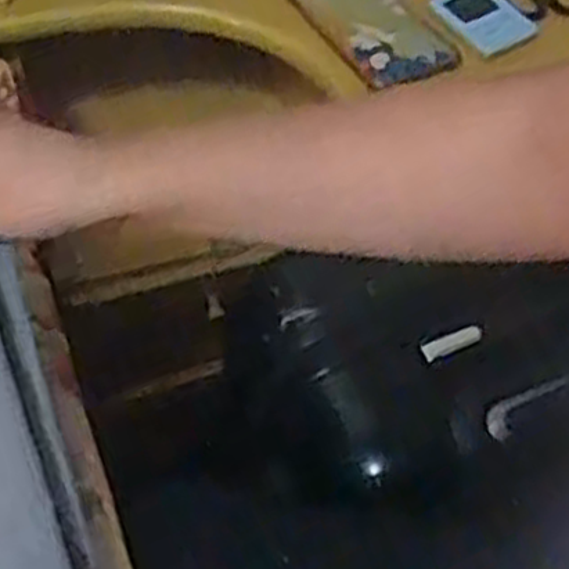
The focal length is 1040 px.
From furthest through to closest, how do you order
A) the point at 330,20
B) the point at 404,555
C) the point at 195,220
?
1. the point at 330,20
2. the point at 404,555
3. the point at 195,220

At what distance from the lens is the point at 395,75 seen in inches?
28.72

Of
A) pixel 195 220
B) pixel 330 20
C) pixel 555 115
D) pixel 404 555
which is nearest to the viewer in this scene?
pixel 555 115

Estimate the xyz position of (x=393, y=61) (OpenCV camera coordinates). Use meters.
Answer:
(0.079, -0.160, 0.734)

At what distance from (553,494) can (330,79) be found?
372 millimetres

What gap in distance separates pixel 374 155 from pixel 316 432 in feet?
0.914

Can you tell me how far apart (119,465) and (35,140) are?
0.901 feet

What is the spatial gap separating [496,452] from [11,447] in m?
0.338

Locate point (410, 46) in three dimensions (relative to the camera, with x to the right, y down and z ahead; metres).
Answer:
(0.092, -0.174, 0.746)

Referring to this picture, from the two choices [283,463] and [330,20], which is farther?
[330,20]

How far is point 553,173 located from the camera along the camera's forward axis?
0.438 meters

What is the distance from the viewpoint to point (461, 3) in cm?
79.1

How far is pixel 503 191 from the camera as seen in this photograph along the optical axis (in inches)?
17.60

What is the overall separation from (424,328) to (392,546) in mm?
137

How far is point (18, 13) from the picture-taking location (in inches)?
29.80

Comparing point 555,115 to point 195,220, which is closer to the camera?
point 555,115

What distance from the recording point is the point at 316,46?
82.9 centimetres

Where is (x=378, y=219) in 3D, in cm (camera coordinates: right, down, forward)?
(4.2, -2.9, 46.5)

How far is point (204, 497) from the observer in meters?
0.688

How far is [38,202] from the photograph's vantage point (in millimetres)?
472

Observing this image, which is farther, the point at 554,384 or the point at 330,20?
the point at 330,20

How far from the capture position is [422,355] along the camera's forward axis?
2.256ft

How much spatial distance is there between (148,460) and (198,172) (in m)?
0.277
